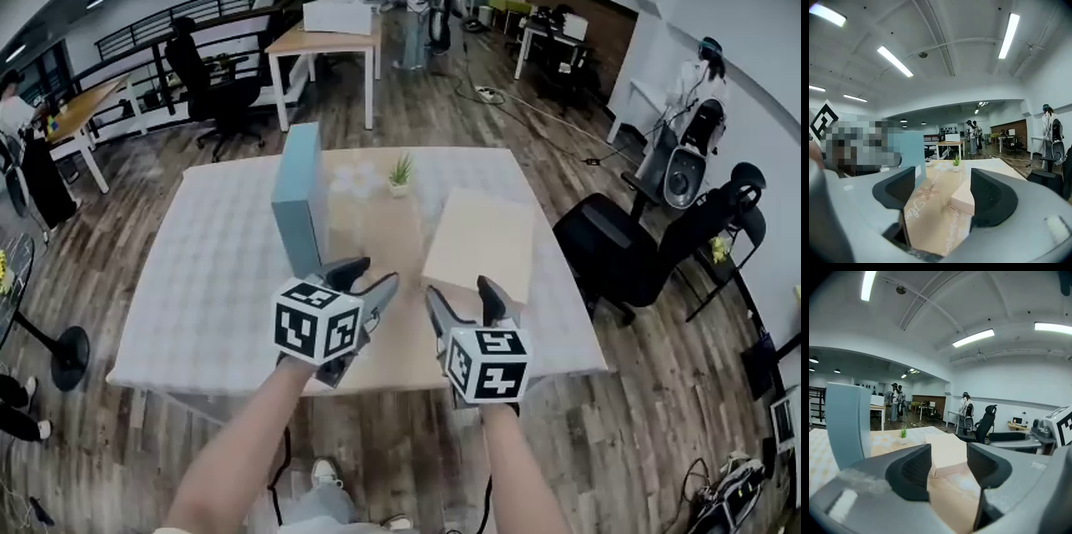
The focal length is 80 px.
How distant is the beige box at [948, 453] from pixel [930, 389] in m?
Around 4.93 m

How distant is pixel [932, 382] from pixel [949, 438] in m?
Around 4.77 m

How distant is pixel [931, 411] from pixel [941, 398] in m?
Around 0.95 m

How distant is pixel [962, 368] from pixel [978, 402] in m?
Around 1.77 m

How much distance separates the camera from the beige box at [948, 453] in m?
Around 0.35 m

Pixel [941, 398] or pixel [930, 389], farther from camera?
Pixel [930, 389]

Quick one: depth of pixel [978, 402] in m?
Around 2.78 m

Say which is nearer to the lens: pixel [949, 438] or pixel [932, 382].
Pixel [949, 438]

